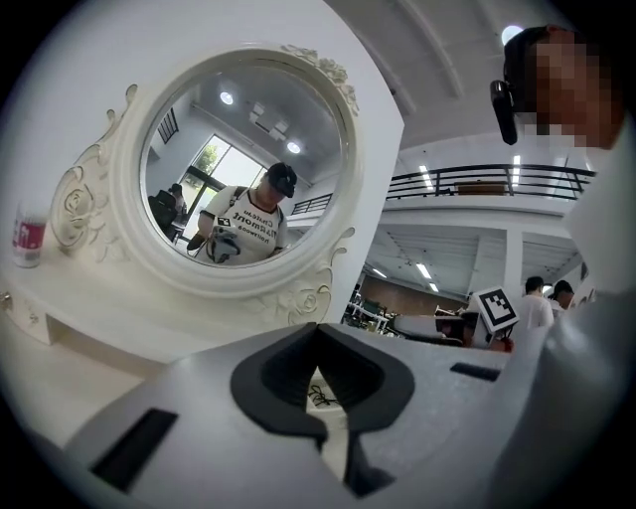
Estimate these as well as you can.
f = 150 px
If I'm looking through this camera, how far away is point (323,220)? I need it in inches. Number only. 14.2
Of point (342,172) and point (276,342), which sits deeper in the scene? point (342,172)
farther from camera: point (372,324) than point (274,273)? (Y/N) Y
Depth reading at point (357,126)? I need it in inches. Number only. 14.1
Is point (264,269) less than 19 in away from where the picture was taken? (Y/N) Y
